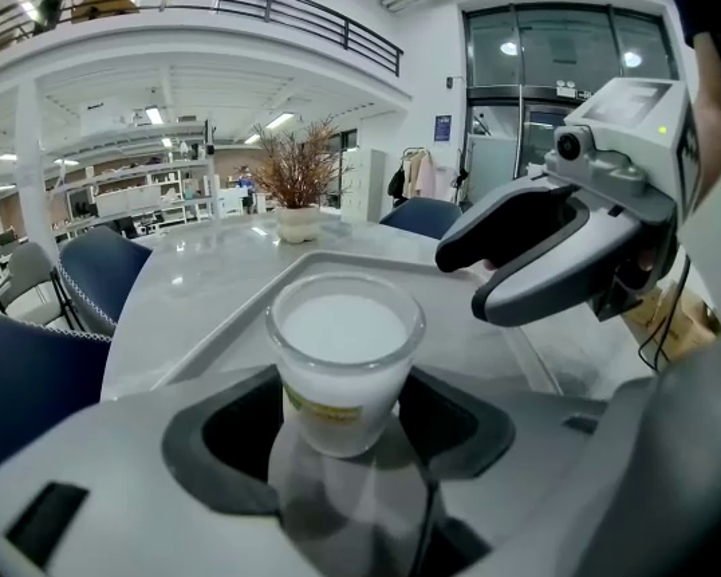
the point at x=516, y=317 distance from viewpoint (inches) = 3.0
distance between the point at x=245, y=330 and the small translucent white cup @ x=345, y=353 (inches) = 5.9
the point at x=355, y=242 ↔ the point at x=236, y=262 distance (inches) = 10.8
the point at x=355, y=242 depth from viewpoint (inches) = 19.1
